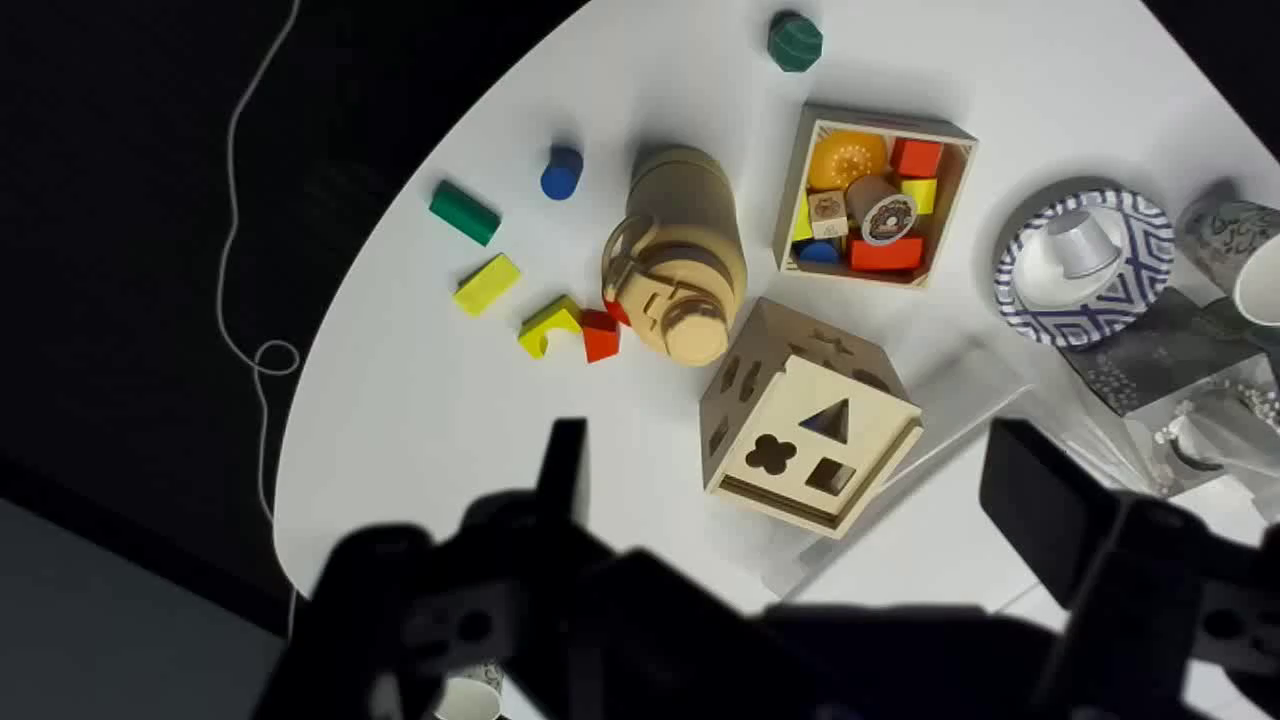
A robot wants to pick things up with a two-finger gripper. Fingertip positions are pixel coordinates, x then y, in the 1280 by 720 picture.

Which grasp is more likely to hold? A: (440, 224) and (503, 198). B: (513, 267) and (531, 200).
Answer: A

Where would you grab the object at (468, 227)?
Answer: [[477, 254], [497, 187]]

